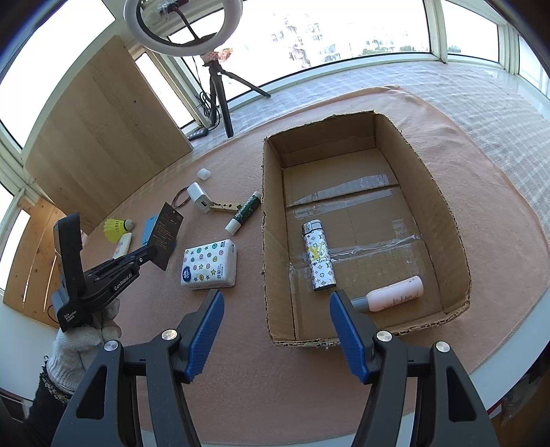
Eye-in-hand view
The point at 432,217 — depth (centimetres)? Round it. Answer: approx. 17 centimetres
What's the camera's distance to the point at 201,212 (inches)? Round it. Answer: approx. 14 inches
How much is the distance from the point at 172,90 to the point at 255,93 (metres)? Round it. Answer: approx. 0.24 metres
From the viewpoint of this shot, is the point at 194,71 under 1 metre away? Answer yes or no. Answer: yes
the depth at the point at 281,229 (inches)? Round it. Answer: approx. 10 inches
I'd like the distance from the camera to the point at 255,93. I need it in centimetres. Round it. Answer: approx. 51 centimetres
